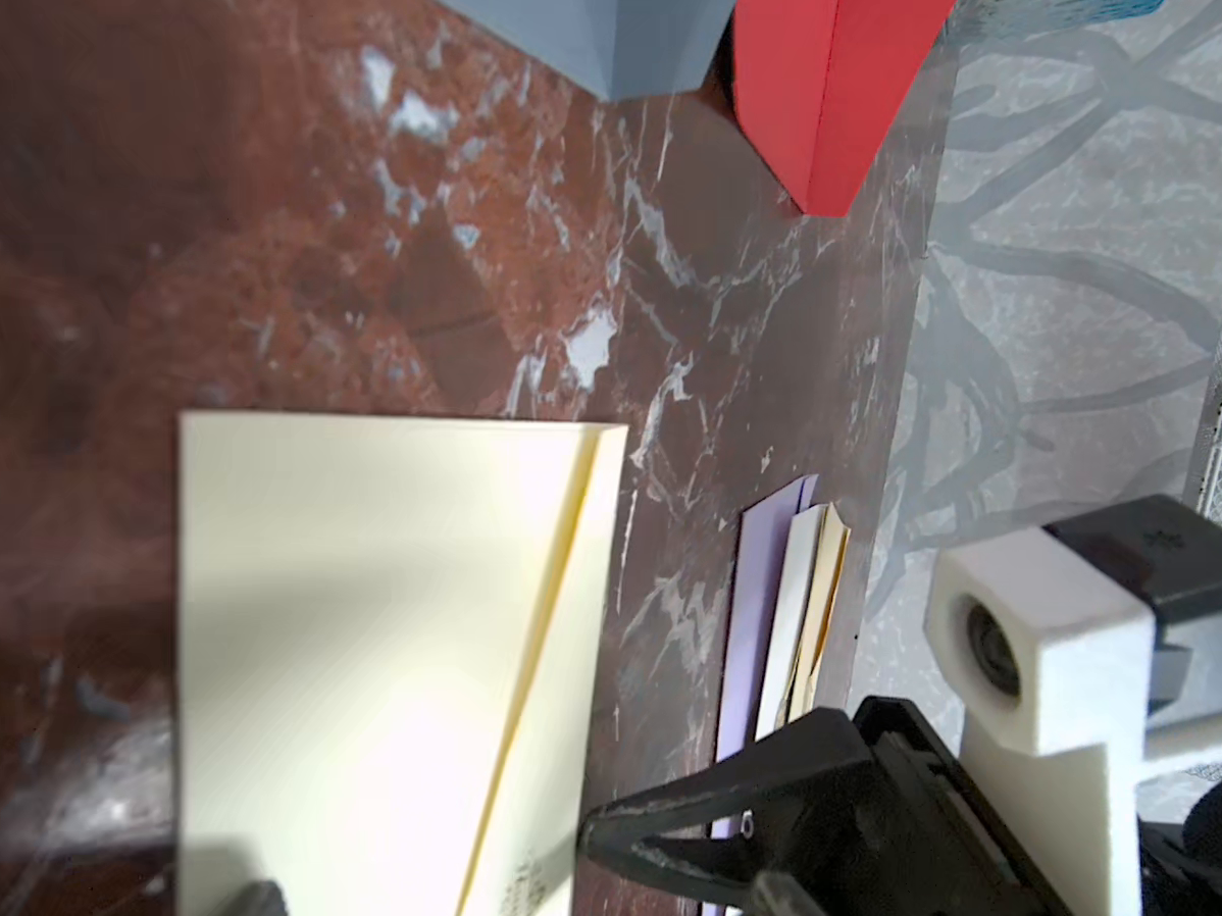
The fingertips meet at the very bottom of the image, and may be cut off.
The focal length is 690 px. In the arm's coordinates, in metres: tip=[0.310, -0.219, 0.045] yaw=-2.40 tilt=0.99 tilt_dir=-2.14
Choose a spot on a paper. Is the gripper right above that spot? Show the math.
Paper: at (368, 535)
Spot straight below the gripper: (353, 824)
Error right in the picture ~ 0.004 m
Error up in the picture ~ 0.045 m
Picture right, in the arm's axes = (cos(yaw), sin(yaw)) = (cos(-2.40), sin(-2.40)) = (-0.737, -0.675)
Picture up, in the arm's axes = (-sin(yaw), cos(yaw)) = (0.675, -0.737)
Move = error right * picture right + error up * picture up = 0.004 * (-0.737, -0.675) + 0.045 * (0.675, -0.737) = (0.027, -0.036) m
Target = tip + move = (0.310, -0.219) + (0.027, -0.036) = (0.337, -0.255) m
Distance to move = sqrt(0.027**2 + (-0.036)**2) = 0.045 m
Lined up (within 0.02 m)? 0.045 >= 0.02, so no
